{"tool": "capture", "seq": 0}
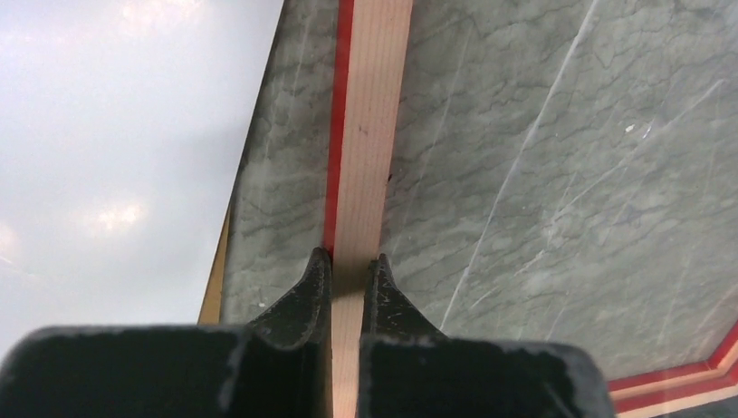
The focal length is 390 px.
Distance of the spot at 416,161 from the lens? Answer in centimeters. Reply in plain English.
Looks like 14.7 cm.
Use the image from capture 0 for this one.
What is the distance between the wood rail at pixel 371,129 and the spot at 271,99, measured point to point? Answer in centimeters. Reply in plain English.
My estimate is 3.4 cm.
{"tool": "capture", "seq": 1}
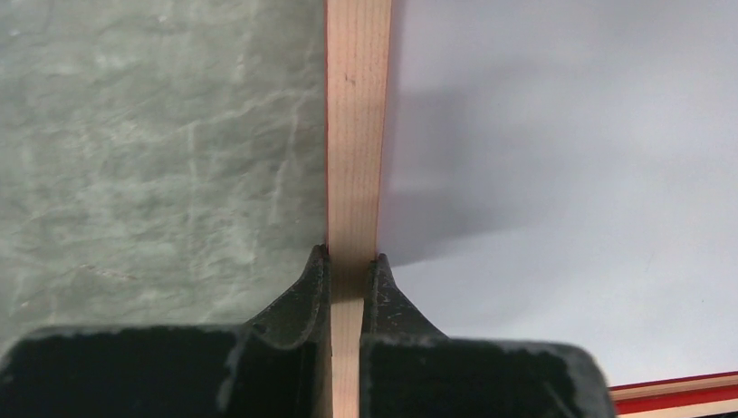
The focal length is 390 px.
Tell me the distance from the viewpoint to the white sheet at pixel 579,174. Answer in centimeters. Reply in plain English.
About 15.7 cm from the camera.
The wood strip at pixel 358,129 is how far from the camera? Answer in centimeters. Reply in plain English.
Depth: 12.1 cm.
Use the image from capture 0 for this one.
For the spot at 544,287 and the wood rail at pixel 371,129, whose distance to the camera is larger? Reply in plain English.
The spot at 544,287, it's more distant.
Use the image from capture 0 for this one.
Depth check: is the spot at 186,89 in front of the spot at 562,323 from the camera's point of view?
yep
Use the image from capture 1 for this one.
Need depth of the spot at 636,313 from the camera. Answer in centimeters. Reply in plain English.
20.8 cm from the camera.
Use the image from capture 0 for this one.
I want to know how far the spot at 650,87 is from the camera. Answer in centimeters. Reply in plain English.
Roughly 16.0 cm.
